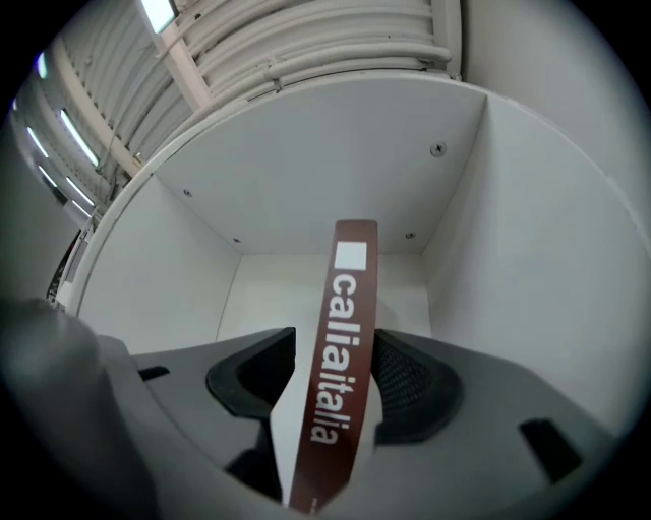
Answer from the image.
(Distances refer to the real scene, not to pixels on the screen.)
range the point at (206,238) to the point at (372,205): 291 millimetres
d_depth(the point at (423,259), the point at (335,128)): 129 millimetres
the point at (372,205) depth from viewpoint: 181 millimetres
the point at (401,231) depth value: 212 millimetres
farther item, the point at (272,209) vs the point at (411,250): the point at (411,250)
